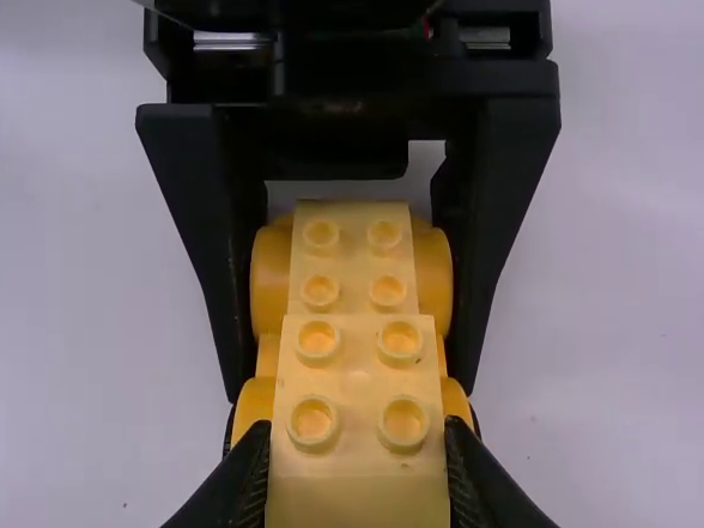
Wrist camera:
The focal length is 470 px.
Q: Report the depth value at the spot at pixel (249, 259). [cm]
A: 12.5 centimetres
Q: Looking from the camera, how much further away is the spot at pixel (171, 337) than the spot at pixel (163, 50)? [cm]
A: 3.9 centimetres
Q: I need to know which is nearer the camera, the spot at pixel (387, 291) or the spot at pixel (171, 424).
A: the spot at pixel (387, 291)
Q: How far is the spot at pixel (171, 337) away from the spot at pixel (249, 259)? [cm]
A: 4.8 centimetres
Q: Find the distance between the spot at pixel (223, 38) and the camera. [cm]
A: 11.4 centimetres
